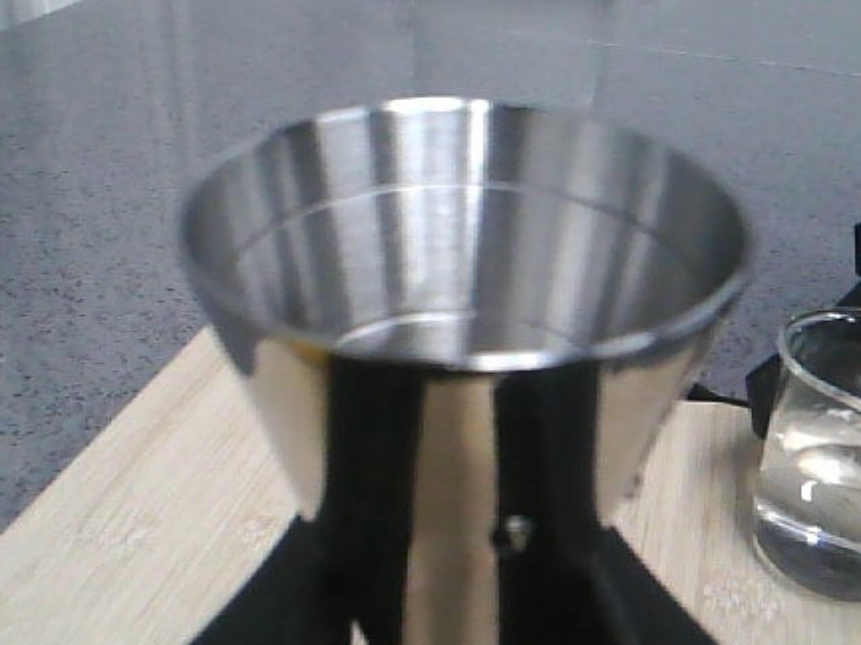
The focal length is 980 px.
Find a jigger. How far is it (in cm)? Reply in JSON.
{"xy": [466, 295], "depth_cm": 11.0}
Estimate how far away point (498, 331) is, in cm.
11.0
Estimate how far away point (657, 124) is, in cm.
60.9
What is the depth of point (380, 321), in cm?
10.8
